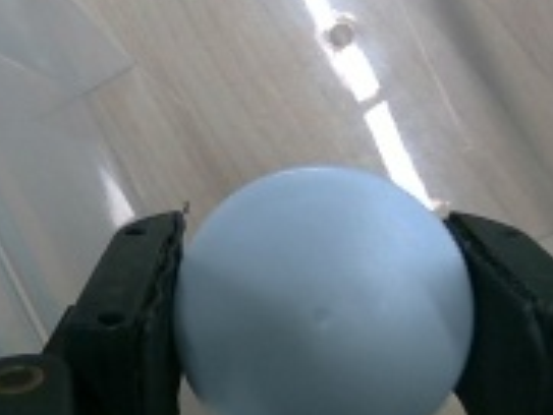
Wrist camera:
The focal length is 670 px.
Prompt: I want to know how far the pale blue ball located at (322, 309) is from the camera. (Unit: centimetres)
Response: ~7.6 cm

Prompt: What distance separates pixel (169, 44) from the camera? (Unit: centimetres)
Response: ~17.6 cm

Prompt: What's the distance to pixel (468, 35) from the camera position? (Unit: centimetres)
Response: ~17.7 cm

